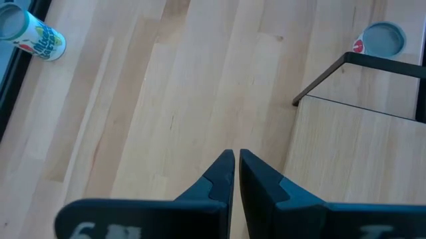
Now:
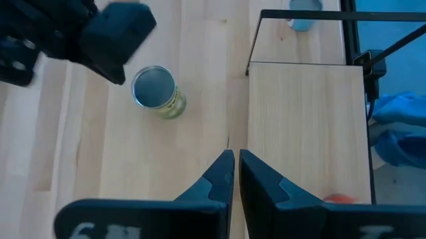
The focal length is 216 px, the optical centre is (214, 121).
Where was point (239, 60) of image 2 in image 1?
[289, 86]
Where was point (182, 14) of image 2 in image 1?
[235, 22]
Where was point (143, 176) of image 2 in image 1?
[158, 191]
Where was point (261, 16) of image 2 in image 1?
[344, 61]
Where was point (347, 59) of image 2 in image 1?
[417, 112]
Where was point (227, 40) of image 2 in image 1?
[279, 61]
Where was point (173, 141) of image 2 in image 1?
[197, 161]
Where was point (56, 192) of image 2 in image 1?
[68, 186]
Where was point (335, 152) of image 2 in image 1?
hidden
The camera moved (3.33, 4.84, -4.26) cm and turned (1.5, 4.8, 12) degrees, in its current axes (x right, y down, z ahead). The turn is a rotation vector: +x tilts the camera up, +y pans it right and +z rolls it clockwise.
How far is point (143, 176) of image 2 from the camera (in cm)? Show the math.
In image 1: (158, 191)
Lens distortion: small
Corrected for the turn = (158, 191) rotated by (-1.5, -4.8, -12) degrees = (155, 211)
Parallax in y = 211 − 176 = 35 px
Pixels from centre = 211 − 121 = 90 px
Depth = (focal length × move down − pixels from centre × move ahead) / parallax = (216 × 4.84 − 90 × (-4.26)) / 35 = (1045.44 − (-383.4)) / 35 = 1428.84 / 35 = 40.8 cm
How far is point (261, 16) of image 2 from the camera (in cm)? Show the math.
In image 1: (344, 61)
Lens distortion: small
Corrected for the turn = (344, 61) rotated by (-1.5, -4.8, -12) degrees = (306, 47)
Parallax in x = 306 − 261 = 45 px
Pixels from centre = 306 − 214 = 92 px
Depth = (focal length × move right − pixels from centre × move ahead) / parallax = (216 × 3.33 − 92 × (-4.26)) / 45 = (719.28 − (-391.92)) / 45 = 1111.2 / 45 = 24.7 cm
